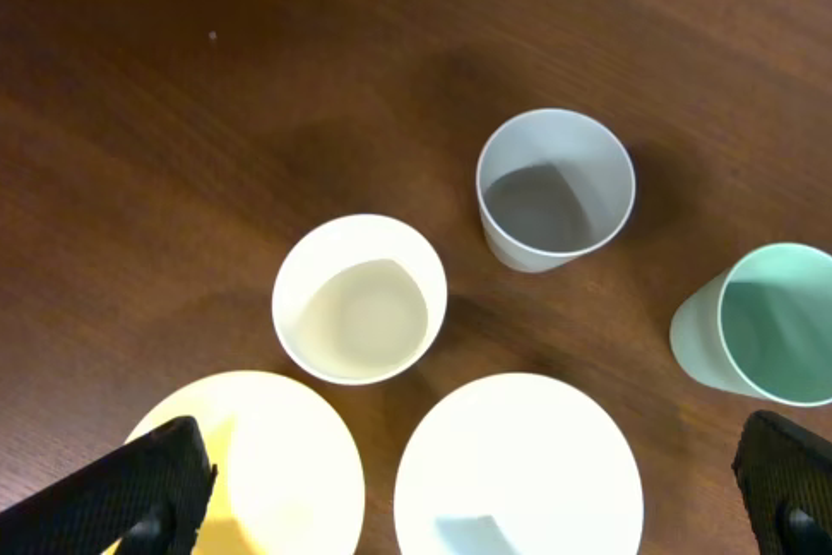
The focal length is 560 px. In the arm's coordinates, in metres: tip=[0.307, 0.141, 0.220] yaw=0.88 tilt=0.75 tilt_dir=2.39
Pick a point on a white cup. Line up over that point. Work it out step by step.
White cup: pixel (555, 168)
Going straight down, the gripper lands at: (454, 424)
Gap right in the image ≈ 0.056 m
Gap up in the image ≈ 0.144 m
Image right, in the arm's axes = (cos(yaw), sin(yaw)) = (cos(0.88), sin(0.88)) = (0.637, 0.771)
Image up, in the arm's axes = (-sin(yaw), cos(yaw)) = (-0.771, 0.637)
Move = gap right · image right + gap up · image up = 0.056 · (0.637, 0.771) + 0.144 · (-0.771, 0.637) = (-0.075, 0.135) m
Target = tip + move = (0.307, 0.141) + (-0.075, 0.135) = (0.232, 0.276) m
Distance to move = √((-0.075)² + 0.135²) = 0.154 m
Lined up before moving (within 0.02 m)? 0.154 ≥ 0.02, so no
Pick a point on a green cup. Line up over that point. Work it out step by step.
Green cup: pixel (776, 326)
Going straight down, the gripper lands at: (454, 424)
Gap right in the image ≈ 0.187 m
Gap up in the image ≈ 0.055 m
Image right, in the arm's axes = (cos(yaw), sin(yaw)) = (cos(0.88), sin(0.88)) = (0.637, 0.771)
Image up, in the arm's axes = (-sin(yaw), cos(yaw)) = (-0.771, 0.637)
Move = gap right · image right + gap up · image up = 0.187 · (0.637, 0.771) + 0.055 · (-0.771, 0.637) = (0.077, 0.179) m
Target = tip + move = (0.307, 0.141) + (0.077, 0.179) = (0.384, 0.320) m
Distance to move = √(0.077² + 0.179²) = 0.195 m
Lined up before moving (within 0.02 m)? 0.195 ≥ 0.02, so no
